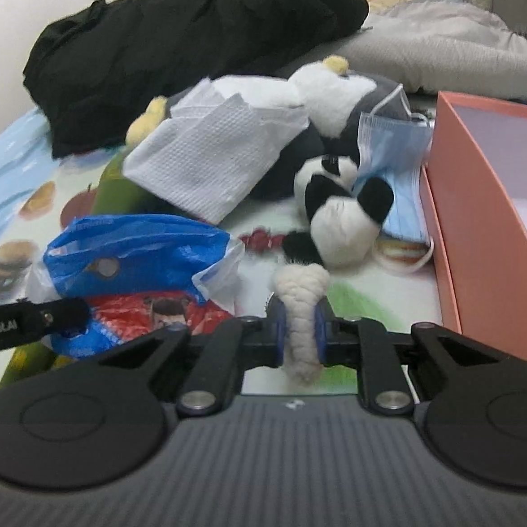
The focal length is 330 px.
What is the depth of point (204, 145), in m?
0.282
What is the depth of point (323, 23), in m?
0.434
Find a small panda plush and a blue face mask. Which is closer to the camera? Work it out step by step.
Small panda plush: at (344, 225), depth ≈ 25.5 cm
Blue face mask: at (392, 146), depth ≈ 33.9 cm
Depths: 25.5 < 33.9
Answer: small panda plush
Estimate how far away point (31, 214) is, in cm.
34.6
